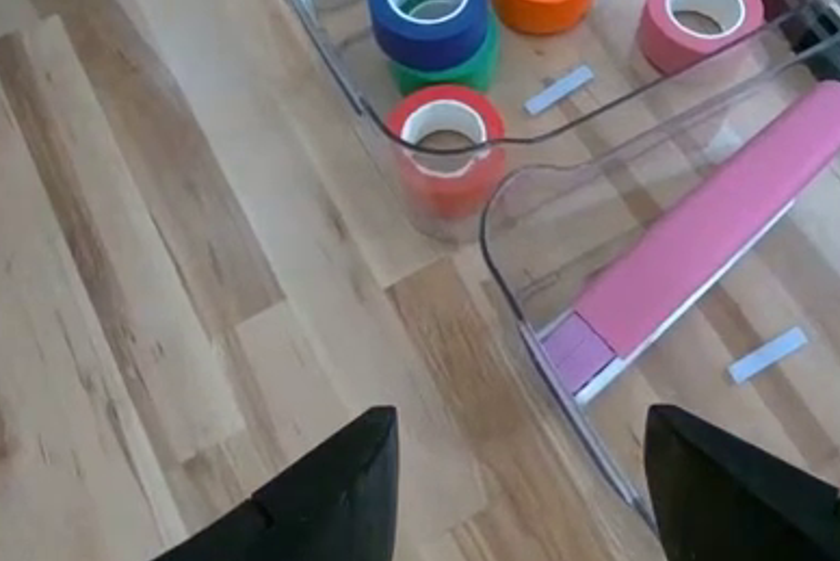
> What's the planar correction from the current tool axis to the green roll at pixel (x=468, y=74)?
0.7 centimeters to the left / 4.3 centimeters up
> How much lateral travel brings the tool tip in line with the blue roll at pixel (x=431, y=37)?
2.6 centimeters to the left
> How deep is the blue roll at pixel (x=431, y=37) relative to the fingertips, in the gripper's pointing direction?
27.7 centimeters
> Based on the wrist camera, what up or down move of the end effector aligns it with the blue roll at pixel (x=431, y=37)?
6.1 centimeters up
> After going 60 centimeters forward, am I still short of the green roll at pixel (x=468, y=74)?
no
